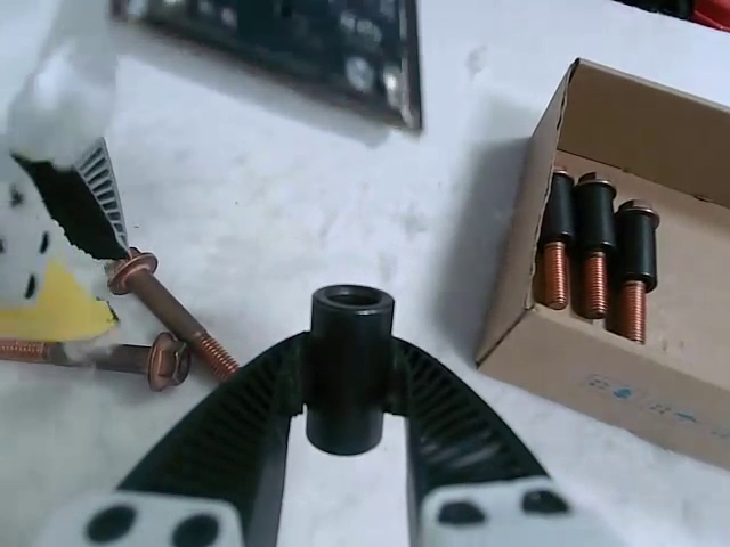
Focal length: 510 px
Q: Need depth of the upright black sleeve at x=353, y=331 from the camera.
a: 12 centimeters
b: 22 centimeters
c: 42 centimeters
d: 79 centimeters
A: a: 12 centimeters
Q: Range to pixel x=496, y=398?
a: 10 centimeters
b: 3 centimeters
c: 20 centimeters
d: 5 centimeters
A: c: 20 centimeters
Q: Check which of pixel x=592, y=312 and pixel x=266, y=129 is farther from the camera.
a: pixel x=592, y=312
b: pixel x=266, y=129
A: b: pixel x=266, y=129
